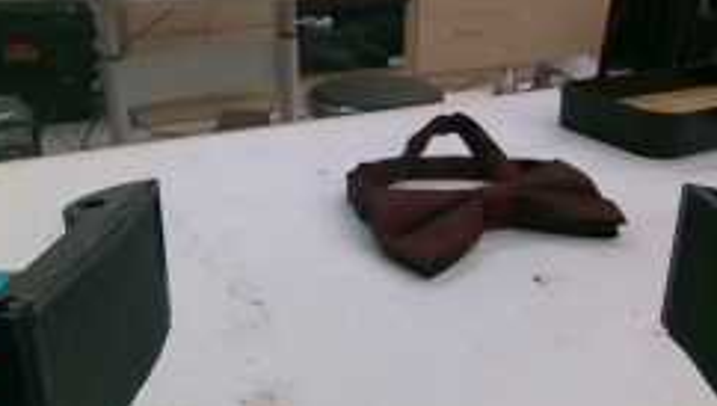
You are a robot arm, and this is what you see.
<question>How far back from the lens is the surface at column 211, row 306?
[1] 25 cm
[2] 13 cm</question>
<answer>1</answer>
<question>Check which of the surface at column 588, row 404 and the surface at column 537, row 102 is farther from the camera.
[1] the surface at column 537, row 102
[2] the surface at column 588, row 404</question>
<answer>1</answer>
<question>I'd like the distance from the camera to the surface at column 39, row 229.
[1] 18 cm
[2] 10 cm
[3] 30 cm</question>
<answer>3</answer>
